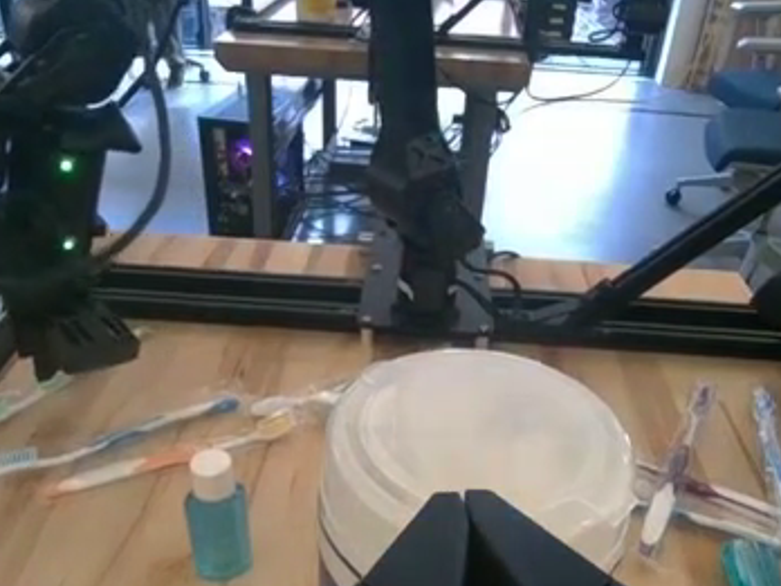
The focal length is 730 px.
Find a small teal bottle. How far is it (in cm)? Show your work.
Position in the image: (214, 506)
Endpoints: (188, 518), (246, 512)
Size in pixels = sqrt((246 - 188)^2 + (518 - 512)^2) = 58 px
Real size ≈ 3.3 cm
Distance = focal length * real size / size in pixels = 730 * 3.3 / 58 = 41.5 cm
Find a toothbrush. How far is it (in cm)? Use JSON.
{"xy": [270, 429], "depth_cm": 56.3}
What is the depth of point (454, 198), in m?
0.613
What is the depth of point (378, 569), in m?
0.078
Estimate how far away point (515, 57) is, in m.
1.704
